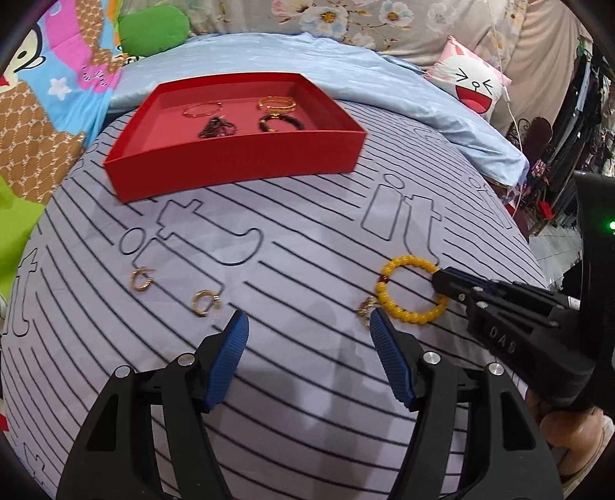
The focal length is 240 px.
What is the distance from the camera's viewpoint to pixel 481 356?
143mm

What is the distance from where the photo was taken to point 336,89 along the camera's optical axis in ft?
1.16

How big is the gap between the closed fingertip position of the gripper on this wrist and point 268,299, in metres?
0.03

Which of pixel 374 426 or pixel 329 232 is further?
pixel 329 232

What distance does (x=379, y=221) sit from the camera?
0.21m

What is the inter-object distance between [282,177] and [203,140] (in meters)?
0.08

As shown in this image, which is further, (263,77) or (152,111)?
(263,77)

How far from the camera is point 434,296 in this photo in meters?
0.17

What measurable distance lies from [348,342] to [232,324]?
7.7 centimetres

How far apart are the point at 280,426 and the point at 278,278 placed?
0.317 feet

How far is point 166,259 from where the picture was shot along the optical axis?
152mm

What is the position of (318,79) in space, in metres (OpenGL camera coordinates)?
(0.021, 0.319, -0.360)

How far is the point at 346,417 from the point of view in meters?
0.11

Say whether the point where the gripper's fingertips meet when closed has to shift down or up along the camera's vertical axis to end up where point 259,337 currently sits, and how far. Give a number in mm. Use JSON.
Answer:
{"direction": "down", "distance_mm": 18}

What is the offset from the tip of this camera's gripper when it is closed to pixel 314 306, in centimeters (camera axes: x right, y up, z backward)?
(0.5, -0.2, -2.2)

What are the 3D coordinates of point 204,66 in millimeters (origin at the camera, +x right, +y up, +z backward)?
(-220, 391, -355)

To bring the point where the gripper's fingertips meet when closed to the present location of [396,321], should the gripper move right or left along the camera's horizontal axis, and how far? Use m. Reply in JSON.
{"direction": "right", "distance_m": 0.064}

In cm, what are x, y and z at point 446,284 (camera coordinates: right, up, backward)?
(10.7, -2.6, -15.8)

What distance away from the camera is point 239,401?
4.34 inches

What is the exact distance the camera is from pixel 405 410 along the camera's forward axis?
0.386ft

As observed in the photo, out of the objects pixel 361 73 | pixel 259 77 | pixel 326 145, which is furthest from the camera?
pixel 361 73

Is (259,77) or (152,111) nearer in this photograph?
(152,111)

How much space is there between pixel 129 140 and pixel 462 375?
31.8 centimetres

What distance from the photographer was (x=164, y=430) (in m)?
0.09

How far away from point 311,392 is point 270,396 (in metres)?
0.02

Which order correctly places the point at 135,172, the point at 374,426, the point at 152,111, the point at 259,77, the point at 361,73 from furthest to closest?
1. the point at 361,73
2. the point at 259,77
3. the point at 152,111
4. the point at 135,172
5. the point at 374,426

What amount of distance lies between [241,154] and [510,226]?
0.37 metres
